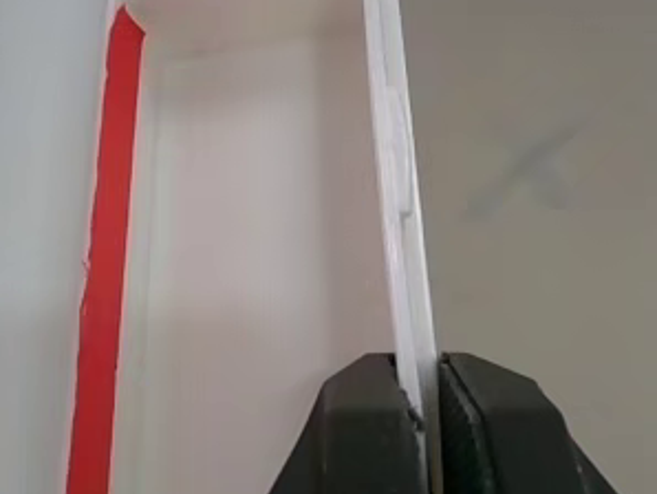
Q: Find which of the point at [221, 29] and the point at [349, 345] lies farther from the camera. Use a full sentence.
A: Out of the point at [221, 29] and the point at [349, 345], the one further from the camera is the point at [221, 29].
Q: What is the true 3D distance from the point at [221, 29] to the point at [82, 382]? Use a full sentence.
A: The distance from the point at [221, 29] to the point at [82, 382] is 0.063 m.
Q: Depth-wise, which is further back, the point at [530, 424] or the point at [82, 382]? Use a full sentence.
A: Checking the point at [530, 424] against the point at [82, 382], the farther from the camera turns out to be the point at [82, 382].
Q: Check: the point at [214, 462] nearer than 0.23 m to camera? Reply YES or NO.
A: YES
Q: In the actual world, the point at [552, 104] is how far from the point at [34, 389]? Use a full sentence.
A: A straight line from the point at [552, 104] to the point at [34, 389] would be 0.120 m long.
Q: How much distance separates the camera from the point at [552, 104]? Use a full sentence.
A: The camera is separated from the point at [552, 104] by 0.185 m.
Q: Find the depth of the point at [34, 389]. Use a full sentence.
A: In this image, the depth of the point at [34, 389] is roughly 0.122 m.
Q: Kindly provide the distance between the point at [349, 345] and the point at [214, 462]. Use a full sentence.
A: A string stretched from the point at [349, 345] to the point at [214, 462] would measure 0.023 m.
